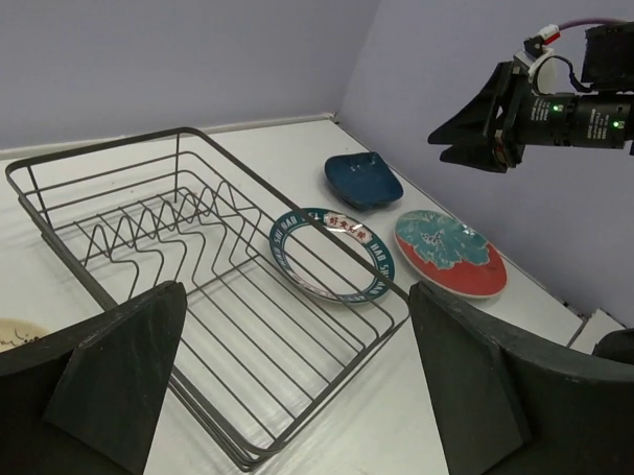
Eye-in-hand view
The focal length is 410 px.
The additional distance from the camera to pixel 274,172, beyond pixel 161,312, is 0.64 m.
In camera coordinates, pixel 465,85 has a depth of 0.83 m.
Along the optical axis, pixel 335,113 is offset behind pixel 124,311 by 0.97 m.
